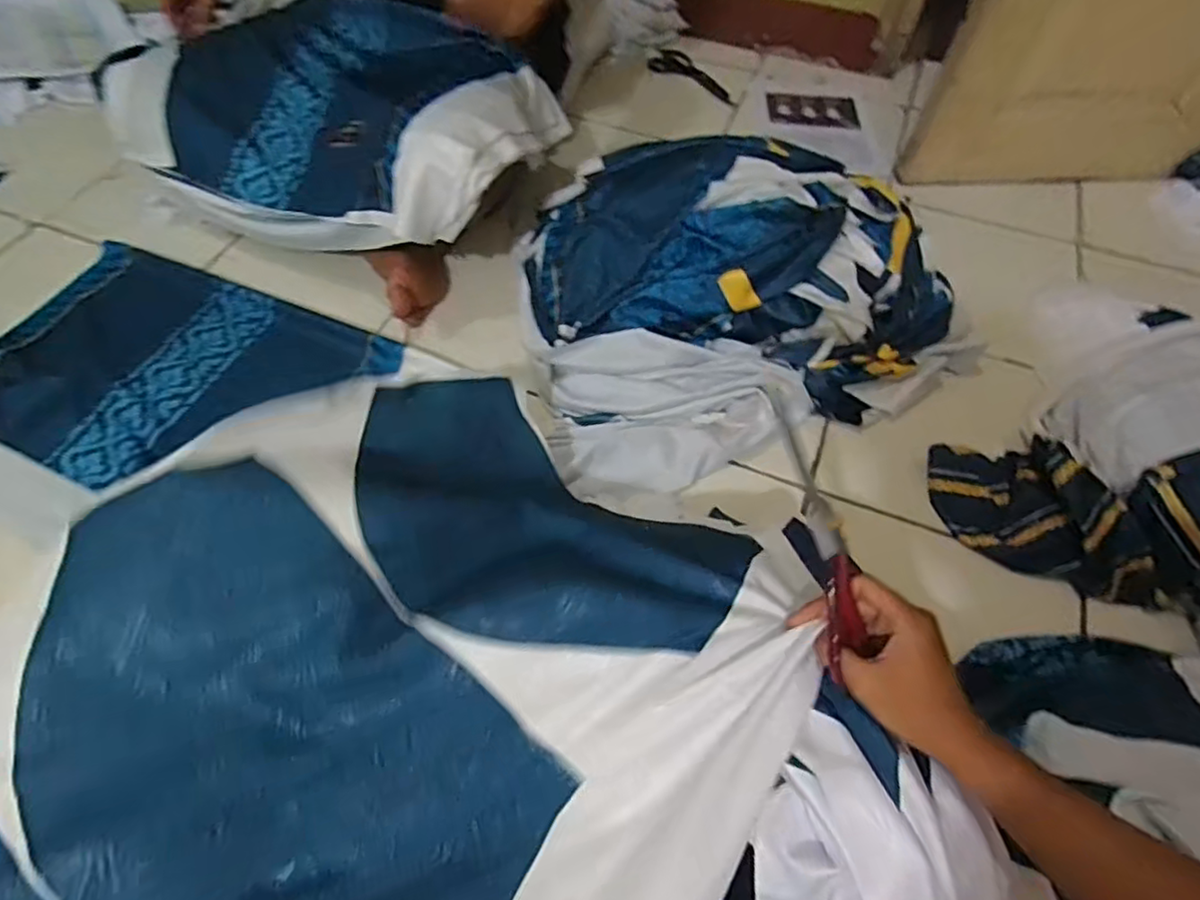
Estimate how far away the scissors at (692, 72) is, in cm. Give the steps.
Opposite edges: (646, 64), (735, 103)
Actual span parallel to the image plane ≈ 18.9 cm
Span in the image = √((735 - 646)² + (103 - 64)²) = 97 px
Focal length ≈ 630 px
Depth = focal length × actual span / span in the image = 630 × 18.9 / 97 = 122.8 cm
